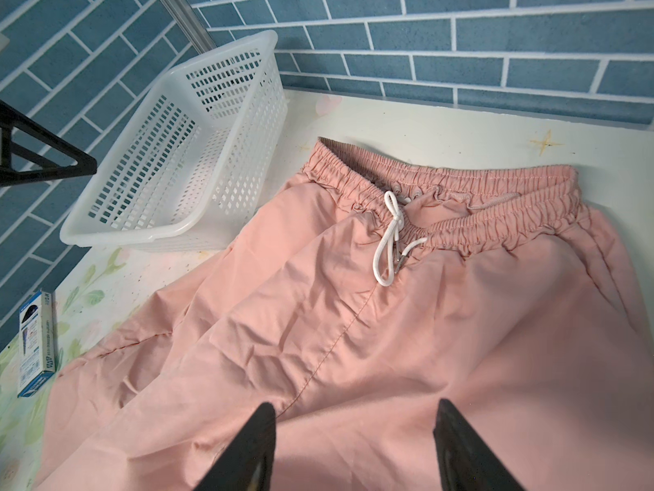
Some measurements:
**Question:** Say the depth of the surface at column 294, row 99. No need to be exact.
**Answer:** around 55 cm

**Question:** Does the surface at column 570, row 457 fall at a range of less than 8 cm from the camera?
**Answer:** no

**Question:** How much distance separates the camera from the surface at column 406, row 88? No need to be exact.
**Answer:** around 43 cm

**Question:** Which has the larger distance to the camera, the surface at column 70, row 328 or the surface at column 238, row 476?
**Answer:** the surface at column 70, row 328

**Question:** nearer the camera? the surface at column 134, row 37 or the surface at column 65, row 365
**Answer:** the surface at column 65, row 365

